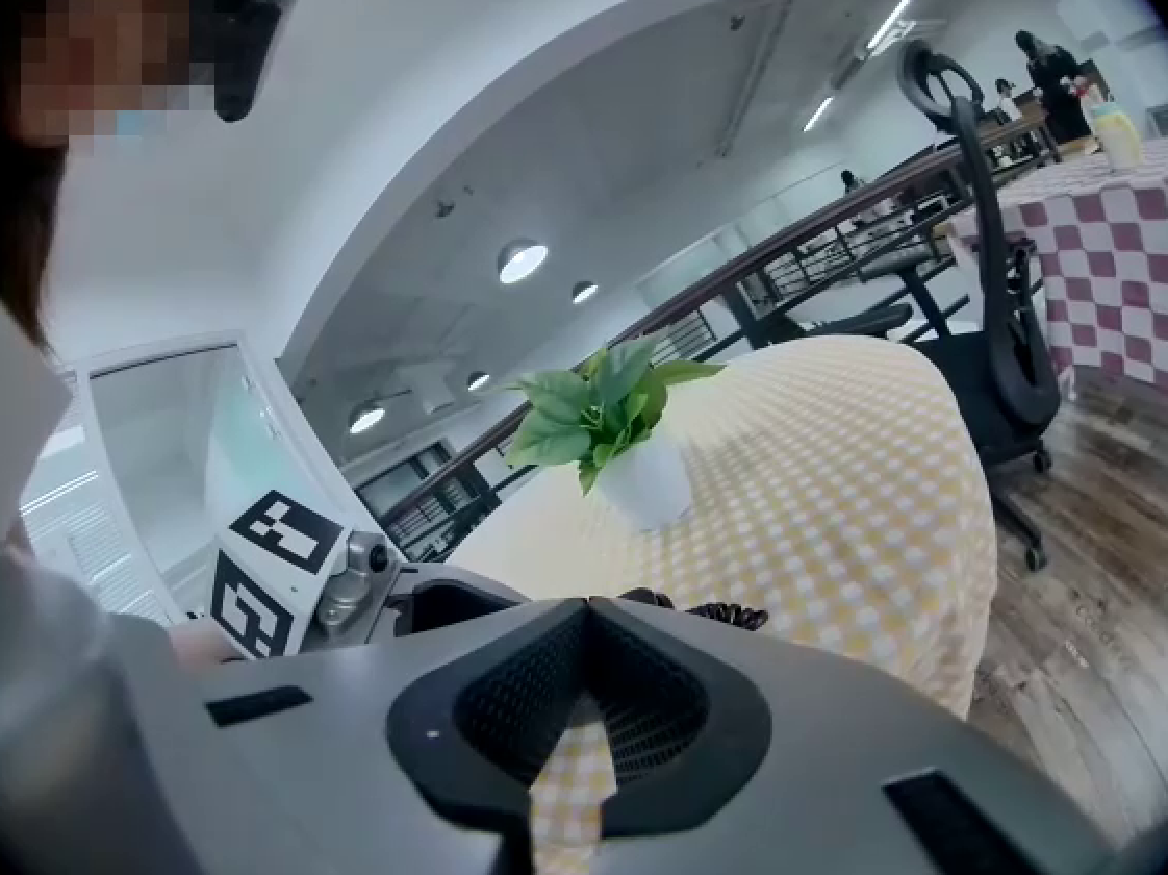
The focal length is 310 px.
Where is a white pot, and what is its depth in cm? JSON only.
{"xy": [646, 482], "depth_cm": 29.3}
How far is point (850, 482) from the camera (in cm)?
19.9
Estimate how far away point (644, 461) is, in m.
0.286
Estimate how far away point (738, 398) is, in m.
0.495
